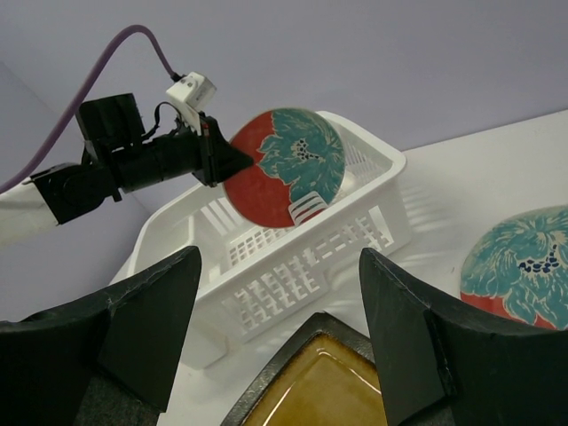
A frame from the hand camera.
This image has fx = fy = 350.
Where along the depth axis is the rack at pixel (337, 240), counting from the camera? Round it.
17 in
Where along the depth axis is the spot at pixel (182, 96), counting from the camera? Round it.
16 in
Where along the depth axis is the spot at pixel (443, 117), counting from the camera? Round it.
24 in
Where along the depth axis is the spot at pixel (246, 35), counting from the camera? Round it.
24 in
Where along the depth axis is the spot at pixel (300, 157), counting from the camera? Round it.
23 in
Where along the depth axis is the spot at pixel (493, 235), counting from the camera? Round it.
16 in
